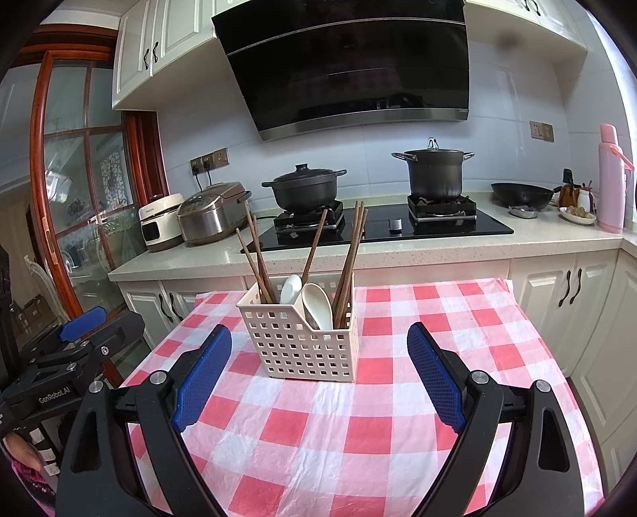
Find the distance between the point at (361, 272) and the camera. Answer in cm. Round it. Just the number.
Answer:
59
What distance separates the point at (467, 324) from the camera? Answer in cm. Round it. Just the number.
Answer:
40
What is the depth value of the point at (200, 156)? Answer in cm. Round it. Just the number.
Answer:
116
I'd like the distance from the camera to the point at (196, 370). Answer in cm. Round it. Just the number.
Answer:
8
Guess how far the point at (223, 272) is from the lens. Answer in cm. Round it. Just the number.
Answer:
67
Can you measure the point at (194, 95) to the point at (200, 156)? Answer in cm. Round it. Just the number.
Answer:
38
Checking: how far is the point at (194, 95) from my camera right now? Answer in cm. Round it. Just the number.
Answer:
101
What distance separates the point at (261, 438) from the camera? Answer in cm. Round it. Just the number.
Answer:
26
